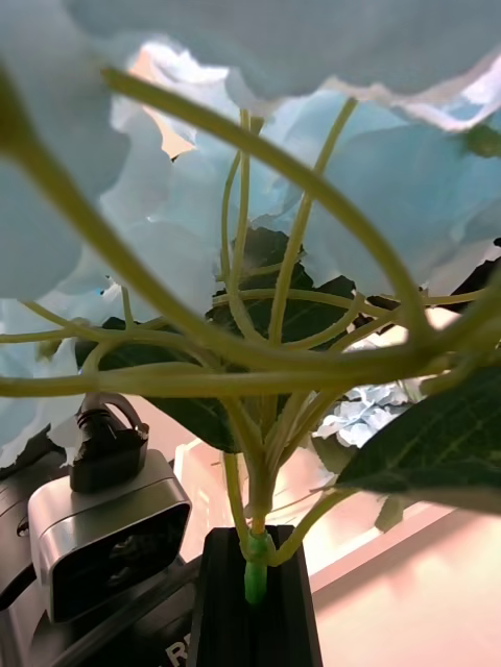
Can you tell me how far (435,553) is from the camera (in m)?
0.418

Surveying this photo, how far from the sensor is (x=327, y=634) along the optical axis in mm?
413

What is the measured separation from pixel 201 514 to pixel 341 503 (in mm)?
193

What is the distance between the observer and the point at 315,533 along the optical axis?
1.693ft

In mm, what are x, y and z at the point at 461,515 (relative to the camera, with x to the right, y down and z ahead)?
(231, 193, 432)

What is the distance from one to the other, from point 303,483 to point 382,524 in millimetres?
182

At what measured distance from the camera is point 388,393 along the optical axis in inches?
19.12

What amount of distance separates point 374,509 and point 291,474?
161mm

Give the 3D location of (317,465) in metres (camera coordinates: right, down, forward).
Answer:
(0.109, 0.195, 0.612)

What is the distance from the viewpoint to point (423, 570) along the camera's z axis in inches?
16.20

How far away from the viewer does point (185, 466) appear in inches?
24.59

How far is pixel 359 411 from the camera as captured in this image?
0.476 meters

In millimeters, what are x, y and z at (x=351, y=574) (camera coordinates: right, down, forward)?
(118, 267, 452)

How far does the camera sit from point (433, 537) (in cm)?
43.4

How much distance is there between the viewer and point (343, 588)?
0.444m
